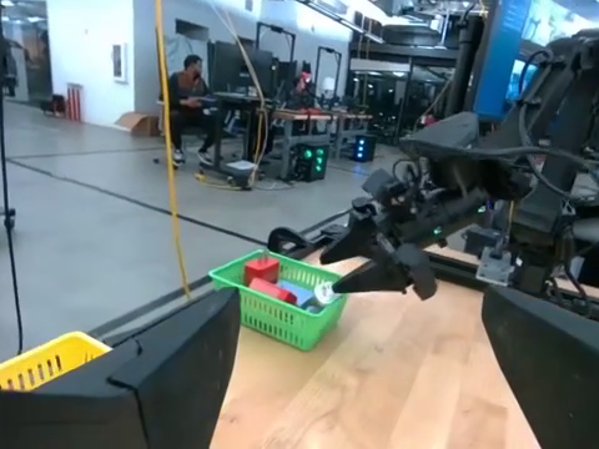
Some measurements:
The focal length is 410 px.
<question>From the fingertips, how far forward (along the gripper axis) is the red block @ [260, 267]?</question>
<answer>Roughly 38 cm</answer>
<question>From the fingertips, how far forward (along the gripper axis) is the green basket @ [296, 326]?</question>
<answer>Roughly 29 cm</answer>
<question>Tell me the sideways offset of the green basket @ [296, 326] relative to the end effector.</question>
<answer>4 cm left</answer>
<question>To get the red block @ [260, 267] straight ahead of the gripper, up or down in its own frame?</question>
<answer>Down</answer>
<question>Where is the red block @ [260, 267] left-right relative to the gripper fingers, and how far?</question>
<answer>9 cm left</answer>
